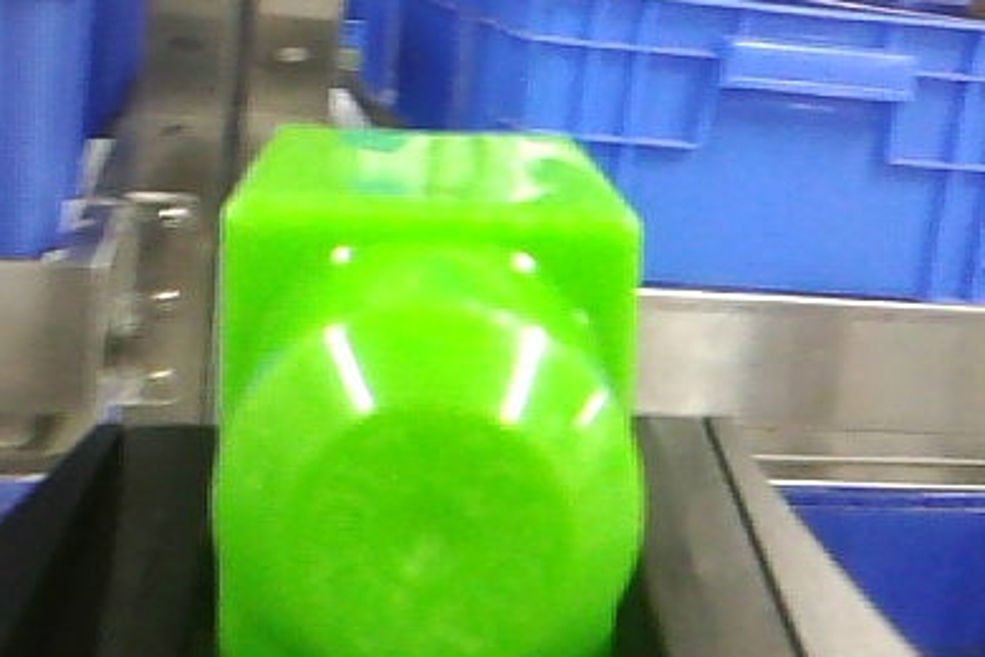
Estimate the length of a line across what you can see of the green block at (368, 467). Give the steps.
Physical size ~ 3.0 cm
Opposite edges: (213, 467), (640, 467)
Size in pixels = 640 - 213 = 427 px
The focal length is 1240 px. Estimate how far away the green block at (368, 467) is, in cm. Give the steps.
Distance from the camera = focal length * physical size / size in pixels = 1240 * 3.0 / 427 = 8.7 cm
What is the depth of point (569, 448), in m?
0.081
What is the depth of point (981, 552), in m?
1.480
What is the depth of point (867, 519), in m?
1.457
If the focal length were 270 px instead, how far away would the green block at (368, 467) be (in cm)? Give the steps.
Distance from the camera = focal length * physical size / size in pixels = 270 * 3.0 / 427 = 1.9 cm
